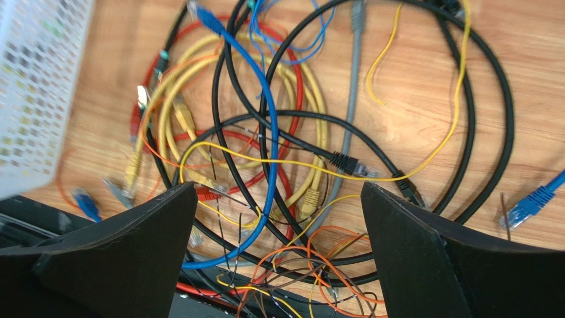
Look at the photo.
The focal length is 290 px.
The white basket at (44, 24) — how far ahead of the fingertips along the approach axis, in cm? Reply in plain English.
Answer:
The axial distance from the jaws to the white basket at (44, 24) is 19 cm.
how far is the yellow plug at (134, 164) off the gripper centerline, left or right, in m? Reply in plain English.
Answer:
In the left-right direction, the yellow plug at (134, 164) is displaced from the claw by 0.14 m to the left.
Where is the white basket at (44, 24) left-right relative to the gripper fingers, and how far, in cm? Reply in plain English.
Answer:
For the fingers to line up with the white basket at (44, 24), the hand should shift 22 cm to the left.
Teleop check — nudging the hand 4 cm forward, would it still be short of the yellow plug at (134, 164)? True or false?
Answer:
true
